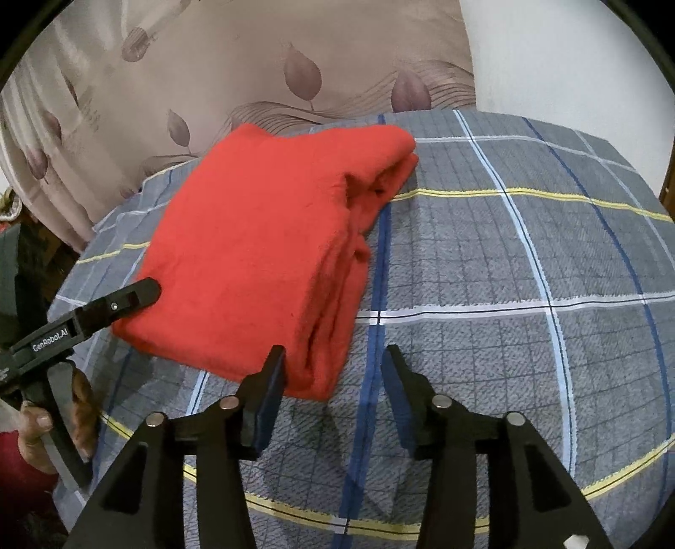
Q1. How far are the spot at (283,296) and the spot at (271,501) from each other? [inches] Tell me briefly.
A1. Roughly 4.1 inches in a straight line.

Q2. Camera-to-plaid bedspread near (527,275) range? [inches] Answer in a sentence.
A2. I'd say 5.0 inches.

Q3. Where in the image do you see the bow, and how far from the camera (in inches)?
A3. No bow in view, so I can't say.

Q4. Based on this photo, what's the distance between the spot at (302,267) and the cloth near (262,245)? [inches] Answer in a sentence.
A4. My estimate is 1.3 inches.

